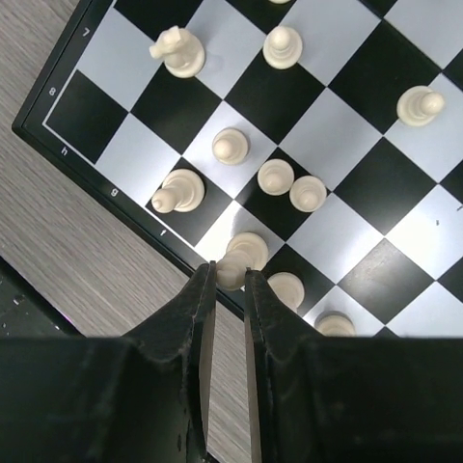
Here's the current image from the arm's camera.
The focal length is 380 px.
Operator: Comparing the square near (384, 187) with the white pawn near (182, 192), which one lies farther from the fingertips of the gripper?
Robot: the square
Operator: Horizontal direction for moving the black-and-white checkered chessboard near (419, 246) to the white pawn? (left/right)
Robot: left
